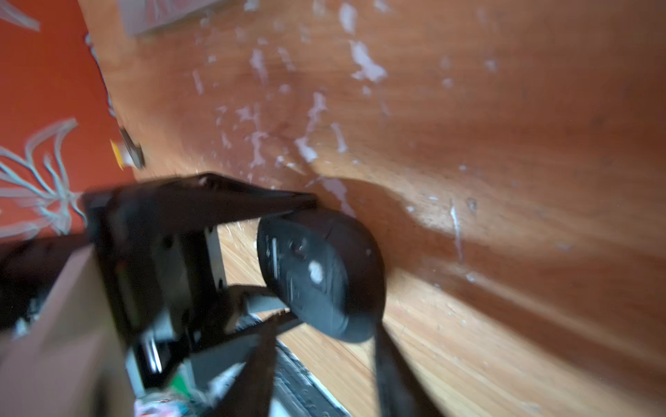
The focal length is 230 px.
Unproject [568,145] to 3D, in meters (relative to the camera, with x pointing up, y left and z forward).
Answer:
(0.015, -0.069, 0.066)

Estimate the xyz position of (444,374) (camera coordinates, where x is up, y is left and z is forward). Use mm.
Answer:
(-80, -60, 117)

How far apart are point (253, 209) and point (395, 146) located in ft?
0.244

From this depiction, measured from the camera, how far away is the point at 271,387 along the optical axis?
8.3 cm

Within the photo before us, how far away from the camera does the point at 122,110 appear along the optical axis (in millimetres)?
463

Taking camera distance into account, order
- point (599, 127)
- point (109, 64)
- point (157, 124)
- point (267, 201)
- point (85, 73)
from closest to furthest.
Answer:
point (599, 127) < point (267, 201) < point (157, 124) < point (109, 64) < point (85, 73)

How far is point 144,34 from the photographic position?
10.34 inches

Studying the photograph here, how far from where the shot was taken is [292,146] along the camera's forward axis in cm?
14.6

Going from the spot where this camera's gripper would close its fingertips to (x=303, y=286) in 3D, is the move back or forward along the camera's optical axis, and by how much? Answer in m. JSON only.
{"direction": "forward", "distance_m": 0.029}

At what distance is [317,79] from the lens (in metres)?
0.119

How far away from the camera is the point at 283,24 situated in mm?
123

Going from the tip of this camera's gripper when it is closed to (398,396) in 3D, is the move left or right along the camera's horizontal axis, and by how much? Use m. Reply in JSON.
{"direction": "right", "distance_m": 0.020}

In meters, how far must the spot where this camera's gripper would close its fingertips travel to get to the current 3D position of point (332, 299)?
0.018

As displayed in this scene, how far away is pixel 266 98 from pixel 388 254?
11.7cm

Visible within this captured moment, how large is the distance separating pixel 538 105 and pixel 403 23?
51 mm

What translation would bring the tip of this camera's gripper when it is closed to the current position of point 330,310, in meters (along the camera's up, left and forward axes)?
(0.002, -0.002, 0.018)

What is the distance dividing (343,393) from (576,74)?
0.225 m

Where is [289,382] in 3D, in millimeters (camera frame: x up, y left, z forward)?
(-188, 41, 264)

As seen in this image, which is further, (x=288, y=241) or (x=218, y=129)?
(x=218, y=129)

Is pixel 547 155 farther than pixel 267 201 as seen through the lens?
No

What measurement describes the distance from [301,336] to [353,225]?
5.66 inches

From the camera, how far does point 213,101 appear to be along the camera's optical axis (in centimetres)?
19.9

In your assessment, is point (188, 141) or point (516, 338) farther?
point (188, 141)

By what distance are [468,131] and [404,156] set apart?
0.025 meters

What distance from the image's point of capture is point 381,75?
3.78 inches

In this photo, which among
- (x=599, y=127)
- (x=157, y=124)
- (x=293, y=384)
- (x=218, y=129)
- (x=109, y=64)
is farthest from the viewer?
(x=109, y=64)

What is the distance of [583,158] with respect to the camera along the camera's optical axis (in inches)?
2.55
